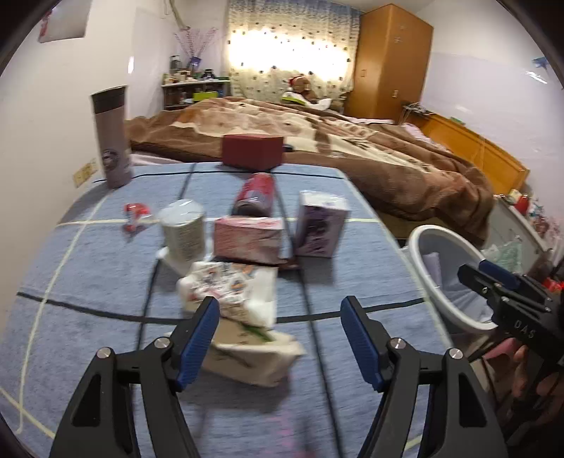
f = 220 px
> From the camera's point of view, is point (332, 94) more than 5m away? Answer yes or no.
No
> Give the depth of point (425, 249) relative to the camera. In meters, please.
Approx. 0.369m
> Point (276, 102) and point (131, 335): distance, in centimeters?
Approx. 274.7cm
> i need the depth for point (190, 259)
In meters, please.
Approx. 0.219m
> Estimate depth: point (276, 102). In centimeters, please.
Approx. 223.3cm
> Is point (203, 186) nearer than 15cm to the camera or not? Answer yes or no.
No
